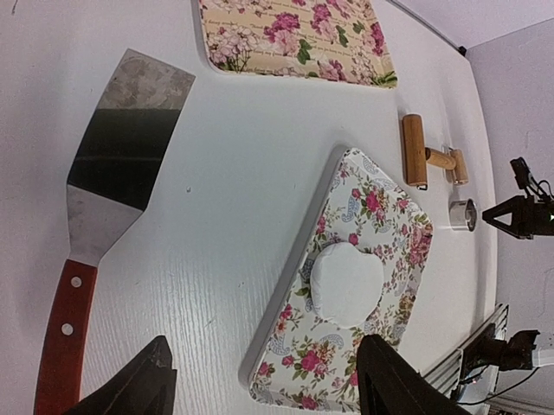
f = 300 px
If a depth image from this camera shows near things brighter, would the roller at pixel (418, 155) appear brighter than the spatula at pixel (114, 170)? No.
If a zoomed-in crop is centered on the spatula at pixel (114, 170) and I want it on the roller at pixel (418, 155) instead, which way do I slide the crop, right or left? Right.
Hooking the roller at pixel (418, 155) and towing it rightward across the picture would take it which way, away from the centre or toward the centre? Away from the centre.
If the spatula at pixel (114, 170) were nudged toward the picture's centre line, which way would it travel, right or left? Right.
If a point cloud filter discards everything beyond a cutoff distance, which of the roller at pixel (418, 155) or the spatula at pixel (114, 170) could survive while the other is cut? The spatula.
